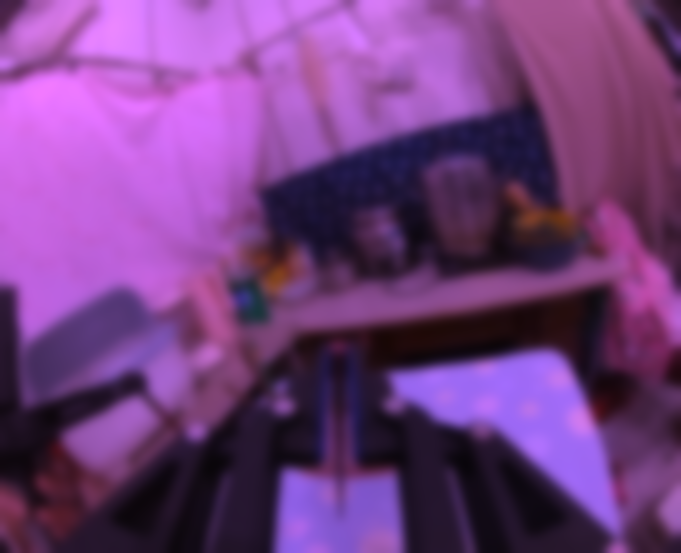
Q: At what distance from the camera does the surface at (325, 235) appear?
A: It's roughly 1.408 m from the lens.
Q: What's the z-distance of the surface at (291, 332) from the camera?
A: Estimated at 0.803 m.
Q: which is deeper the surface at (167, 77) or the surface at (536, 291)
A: The surface at (167, 77), I'd say.
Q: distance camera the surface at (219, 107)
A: 1.058 m or so.
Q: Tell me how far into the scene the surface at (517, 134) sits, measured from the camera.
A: Maybe 0.881 m.
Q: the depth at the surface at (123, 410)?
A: Approximately 0.370 m.
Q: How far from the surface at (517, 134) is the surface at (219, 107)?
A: Somewhere around 1.320 m.
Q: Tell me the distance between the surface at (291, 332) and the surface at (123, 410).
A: approx 0.517 m
